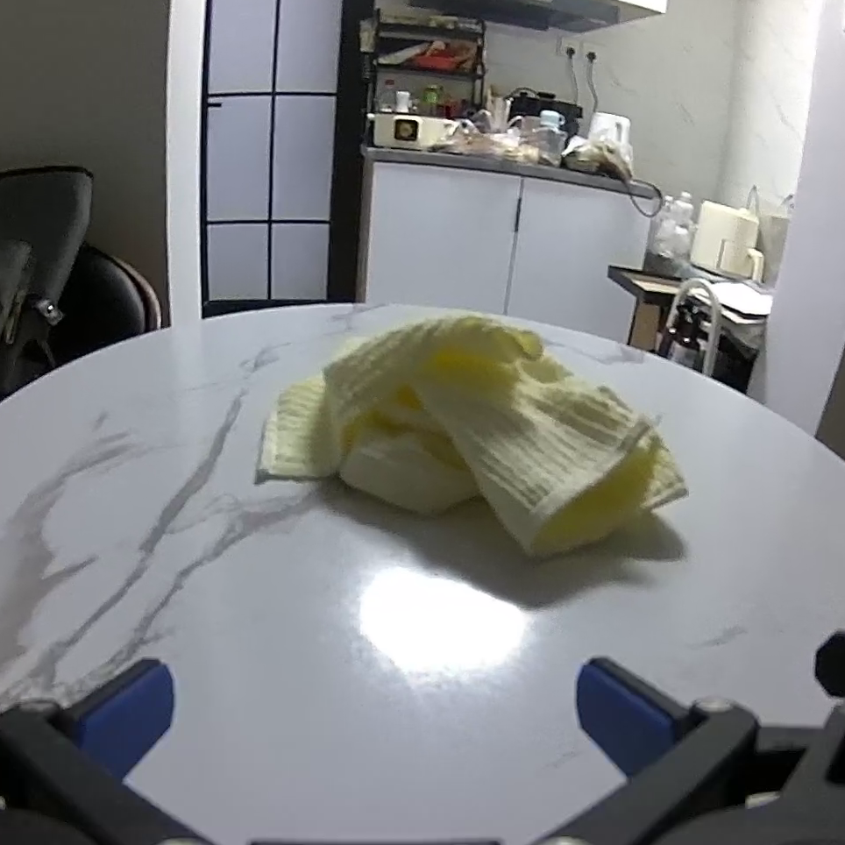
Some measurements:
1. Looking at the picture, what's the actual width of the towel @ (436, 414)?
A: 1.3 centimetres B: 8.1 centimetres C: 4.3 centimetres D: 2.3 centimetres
B: 8.1 centimetres
